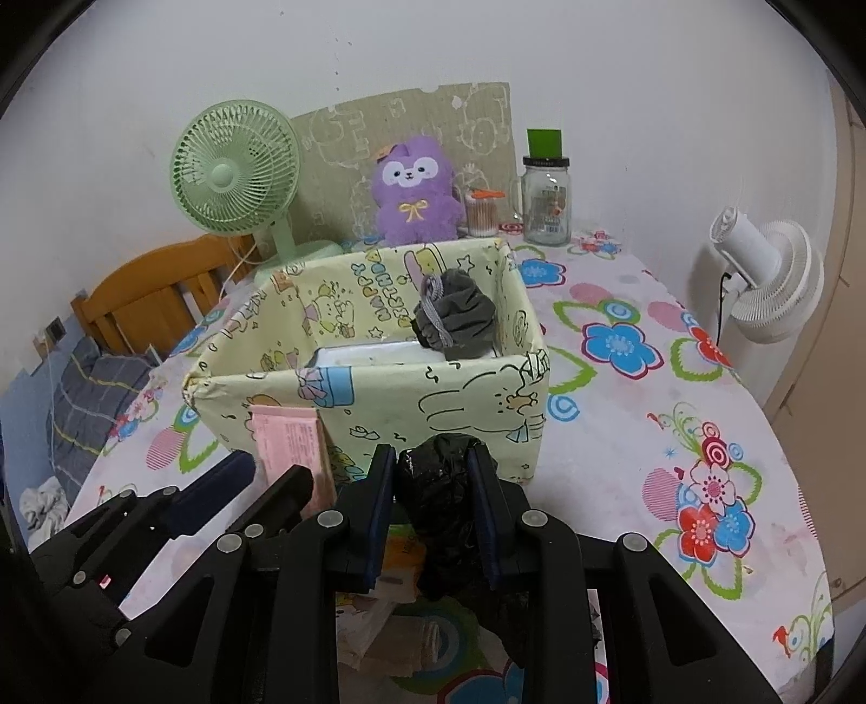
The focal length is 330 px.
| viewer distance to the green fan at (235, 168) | 334 millimeters |
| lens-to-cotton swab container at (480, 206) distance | 498 millimeters |
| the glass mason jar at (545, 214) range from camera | 440 millimeters |
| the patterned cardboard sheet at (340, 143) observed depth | 505 millimeters |
